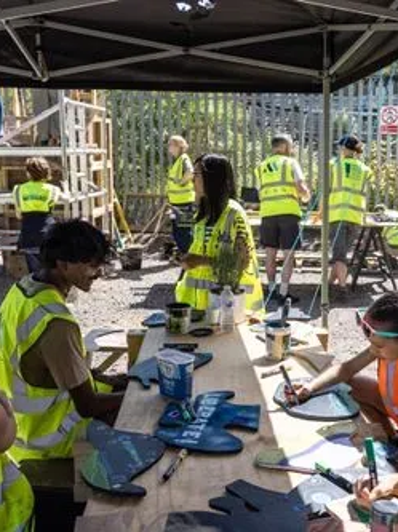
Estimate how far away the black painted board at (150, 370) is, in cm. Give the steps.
Opposite edges: (134, 380), (208, 352)
Actual span ≈ 33.6 cm
Span in the image = √((208 - 134)² + (380 - 352)²) = 79 px
Focal length ≈ 670 px
Depth = focal length × actual span / span in the image = 670 × 33.6 / 79 = 285.0 cm
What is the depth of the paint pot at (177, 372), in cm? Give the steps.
Opposite edges: (175, 350), (175, 400)
Actual span ≈ 18.9 cm
Span in the image = 400 - 350 = 50 px
Depth = focal length × actual span / span in the image = 670 × 18.9 / 50 = 253.3 cm
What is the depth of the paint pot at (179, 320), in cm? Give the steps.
Opposite edges: (178, 302), (178, 334)
Actual span ≈ 16.0 cm
Span in the image = 334 - 302 = 32 px
Depth = focal length × actual span / span in the image = 670 × 16.0 / 32 = 335.0 cm
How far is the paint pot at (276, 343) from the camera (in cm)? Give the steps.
Opposite edges: (277, 320), (277, 361)
Actual span ≈ 18.4 cm
Span in the image = 361 - 320 = 41 px
Depth = focal length × actual span / span in the image = 670 × 18.4 / 41 = 300.7 cm
